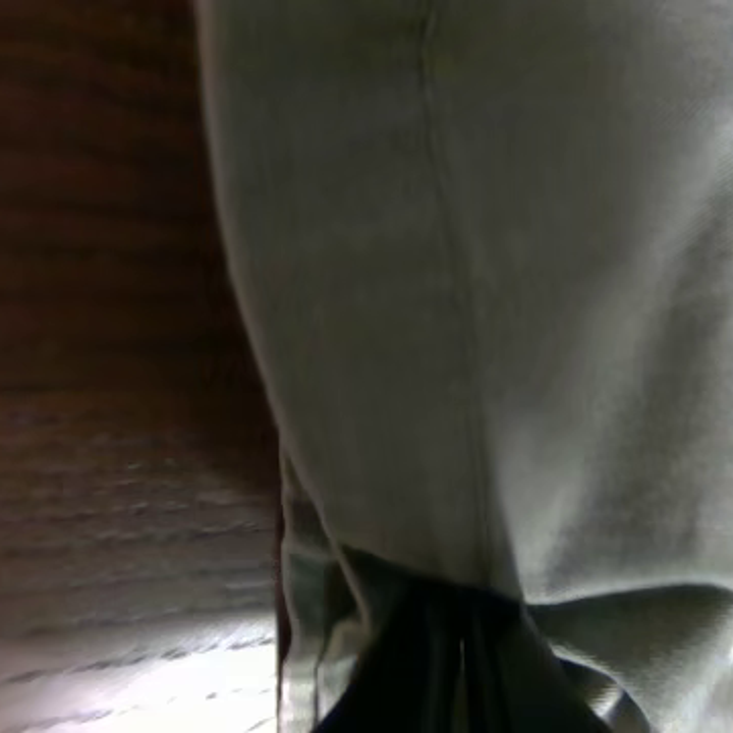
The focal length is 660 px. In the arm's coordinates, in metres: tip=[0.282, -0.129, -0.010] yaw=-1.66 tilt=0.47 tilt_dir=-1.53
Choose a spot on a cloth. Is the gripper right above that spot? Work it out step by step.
Cloth: at (654, 243)
Spot straight below the gripper: (441, 586)
Error right in the image ≈ 0.030 m
Error up in the image ≈ 0.050 m
Image right, in the arm's axes = (cos(yaw), sin(yaw)) = (cos(-1.66), sin(-1.66)) = (-0.089, -0.996)
Image up, in the arm's axes = (-sin(yaw), cos(yaw)) = (0.996, -0.089)
Move = error right × image right + error up × image up = 0.030 × (-0.089, -0.996) + 0.050 × (0.996, -0.089) = (0.047, -0.034) m
Goal = tip + move = (0.282, -0.129) + (0.047, -0.034) = (0.329, -0.163) m
Distance to move = √(0.047² + (-0.034)²) = 0.058 m
Lined up (within 0.02 m)? 0.058 ≥ 0.02, so no
